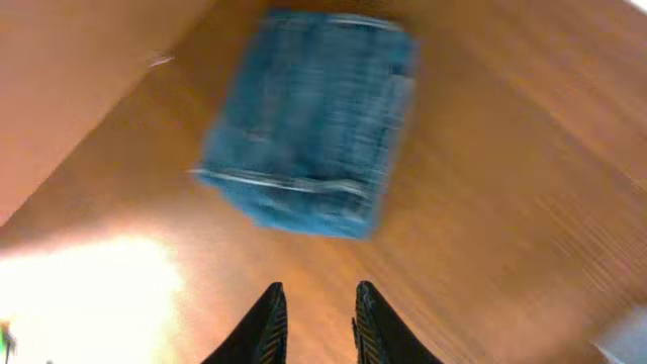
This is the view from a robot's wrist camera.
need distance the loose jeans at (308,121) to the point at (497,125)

8.5 inches

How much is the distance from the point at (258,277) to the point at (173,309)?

4.8 inches

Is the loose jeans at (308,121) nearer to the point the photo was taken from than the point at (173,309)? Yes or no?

yes

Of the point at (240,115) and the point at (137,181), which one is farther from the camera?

the point at (137,181)

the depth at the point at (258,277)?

15.8 inches

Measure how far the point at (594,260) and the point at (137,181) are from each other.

21.8 inches

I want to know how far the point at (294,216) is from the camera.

14.3 inches

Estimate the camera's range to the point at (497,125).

14.7 inches

